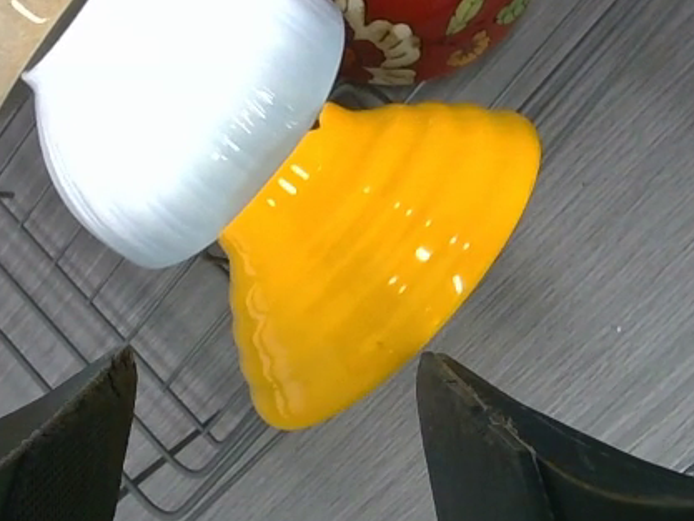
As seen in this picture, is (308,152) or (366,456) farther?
(366,456)

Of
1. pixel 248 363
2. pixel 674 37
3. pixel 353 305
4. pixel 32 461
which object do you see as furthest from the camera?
pixel 674 37

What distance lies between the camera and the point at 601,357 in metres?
0.281

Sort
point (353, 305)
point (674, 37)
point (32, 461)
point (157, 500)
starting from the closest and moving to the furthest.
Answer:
point (32, 461) < point (353, 305) < point (674, 37) < point (157, 500)

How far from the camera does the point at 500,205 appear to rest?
173mm

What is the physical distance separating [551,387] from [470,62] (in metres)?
0.147

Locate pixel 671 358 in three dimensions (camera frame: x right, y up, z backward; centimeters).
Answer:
(13.2, -4.0, -27.5)

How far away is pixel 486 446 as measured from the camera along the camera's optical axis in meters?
0.100

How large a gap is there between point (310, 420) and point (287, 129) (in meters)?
0.080

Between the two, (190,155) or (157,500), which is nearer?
(190,155)

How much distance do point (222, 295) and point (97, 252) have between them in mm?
77

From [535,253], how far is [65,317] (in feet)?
0.794

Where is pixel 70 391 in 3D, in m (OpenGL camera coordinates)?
(-0.048, -0.023, -0.110)

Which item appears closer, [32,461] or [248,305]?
[32,461]

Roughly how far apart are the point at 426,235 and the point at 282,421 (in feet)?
0.214

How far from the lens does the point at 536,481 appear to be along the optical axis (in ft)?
0.270

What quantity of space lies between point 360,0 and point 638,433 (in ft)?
0.672

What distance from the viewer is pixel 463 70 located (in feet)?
0.986

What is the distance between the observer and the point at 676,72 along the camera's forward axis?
280 millimetres

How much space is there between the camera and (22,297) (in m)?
0.347

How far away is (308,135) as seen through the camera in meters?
0.186

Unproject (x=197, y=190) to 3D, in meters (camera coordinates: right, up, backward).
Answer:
(-0.042, 0.019, -0.181)

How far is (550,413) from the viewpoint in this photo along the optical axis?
28.4 centimetres
